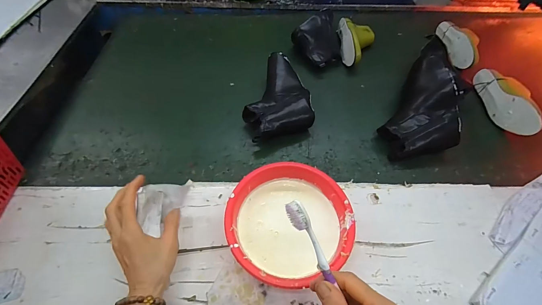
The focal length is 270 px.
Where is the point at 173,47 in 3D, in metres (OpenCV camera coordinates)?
(-0.307, -0.333, 0.853)

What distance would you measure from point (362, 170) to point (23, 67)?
92.8cm

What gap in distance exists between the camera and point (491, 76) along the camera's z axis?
0.714 meters

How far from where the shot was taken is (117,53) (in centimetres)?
84.7

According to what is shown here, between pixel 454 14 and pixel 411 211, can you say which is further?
pixel 454 14

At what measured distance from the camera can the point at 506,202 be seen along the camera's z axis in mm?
504

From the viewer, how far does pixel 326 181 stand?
44.3 centimetres

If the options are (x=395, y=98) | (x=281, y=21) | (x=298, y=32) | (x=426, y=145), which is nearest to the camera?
(x=426, y=145)

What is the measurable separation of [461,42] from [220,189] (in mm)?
809

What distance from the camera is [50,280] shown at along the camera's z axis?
0.416 m

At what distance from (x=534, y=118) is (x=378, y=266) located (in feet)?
1.709

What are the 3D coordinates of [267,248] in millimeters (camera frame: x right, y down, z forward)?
(-5, 146, 413)

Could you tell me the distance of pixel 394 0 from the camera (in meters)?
1.074

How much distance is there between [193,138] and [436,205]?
525 millimetres

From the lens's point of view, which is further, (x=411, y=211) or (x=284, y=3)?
(x=284, y=3)

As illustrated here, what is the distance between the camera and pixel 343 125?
0.666m

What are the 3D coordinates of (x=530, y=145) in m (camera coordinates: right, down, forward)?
(0.615, -0.017, 0.640)

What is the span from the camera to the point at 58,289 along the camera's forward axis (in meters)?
0.410

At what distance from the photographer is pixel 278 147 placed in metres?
0.627

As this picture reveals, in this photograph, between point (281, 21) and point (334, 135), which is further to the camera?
point (281, 21)

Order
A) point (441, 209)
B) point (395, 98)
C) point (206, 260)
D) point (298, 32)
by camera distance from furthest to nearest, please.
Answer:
point (298, 32)
point (395, 98)
point (441, 209)
point (206, 260)

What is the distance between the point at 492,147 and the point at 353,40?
436 millimetres

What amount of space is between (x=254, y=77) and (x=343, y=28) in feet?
1.082
